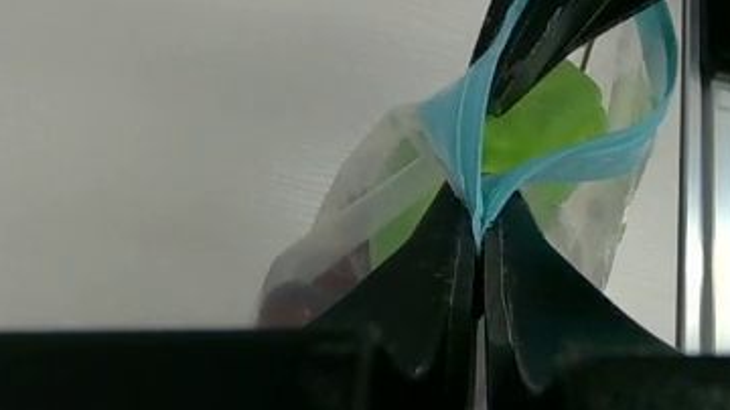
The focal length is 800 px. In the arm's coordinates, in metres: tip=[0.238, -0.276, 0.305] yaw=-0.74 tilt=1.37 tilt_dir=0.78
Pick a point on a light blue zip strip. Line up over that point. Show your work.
Light blue zip strip: at (485, 189)
Going straight down, the gripper lands at: (359, 399)
Offset right in the picture ≈ -0.002 m
Offset up in the picture ≈ -0.005 m, after correcting for the viewing angle (in raw pixels, the point is above the landing spot)
Picture right, in the arm's axes = (cos(yaw), sin(yaw)) = (cos(-0.74), sin(-0.74)) = (0.738, -0.674)
Picture up, in the arm's axes = (-sin(yaw), cos(yaw)) = (0.674, 0.738)
Move = offset right × picture right + offset up × picture up = -0.002 × (0.738, -0.674) + (-0.005) × (0.674, 0.738) = (-0.005, -0.002) m
Goal = tip + move = (0.238, -0.276) + (-0.005, -0.002) = (0.233, -0.278) m
Distance to move = √((-0.005)² + (-0.002)²) = 0.005 m
Lined up to begin with (within 0.02 m)? 0.005 < 0.02, so yes
